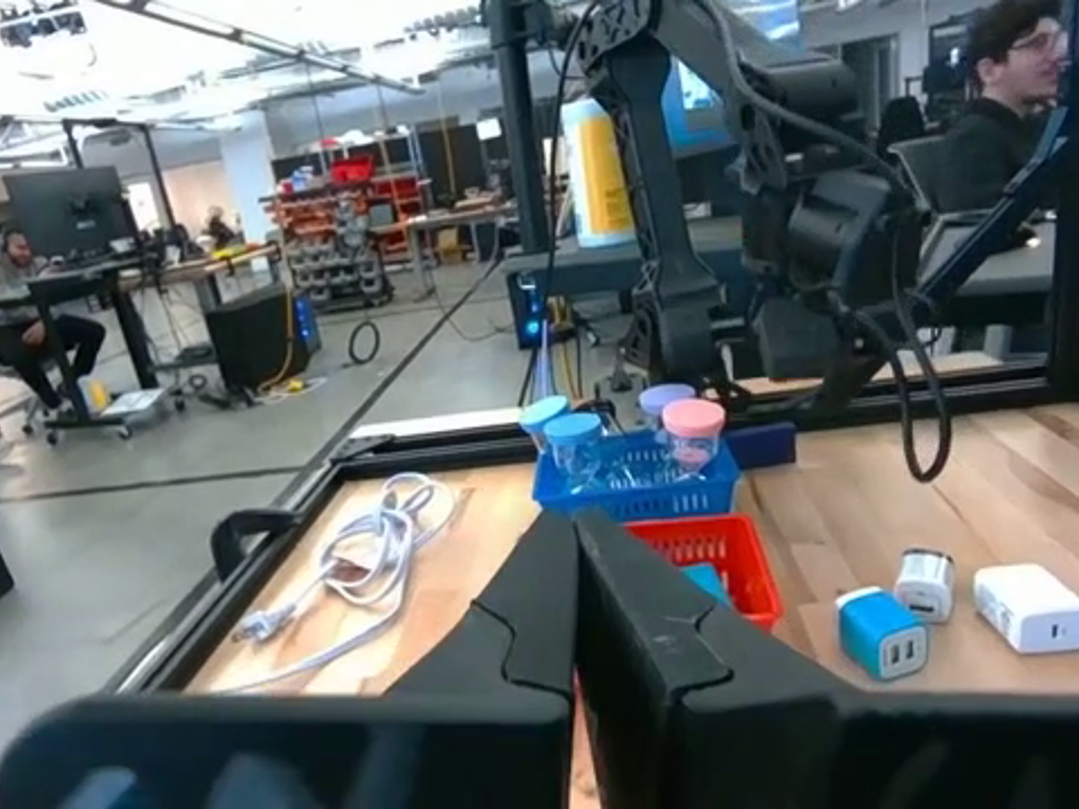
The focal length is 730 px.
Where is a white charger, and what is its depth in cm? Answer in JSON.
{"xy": [1030, 607], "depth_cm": 37.7}
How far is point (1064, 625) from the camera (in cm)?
37.4
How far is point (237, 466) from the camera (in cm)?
326.4
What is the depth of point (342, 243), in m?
5.157
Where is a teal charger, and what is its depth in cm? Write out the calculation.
Position in the image: (882, 630)
Opposite edges: (855, 660), (904, 607)
Size in the image = sqrt((904 - 855)**2 + (660 - 607)**2) = 72 px
Actual size ~ 3.9 cm
Distance = focal length * actual size / size in the image = 730 * 3.9 / 72 = 39.5 cm
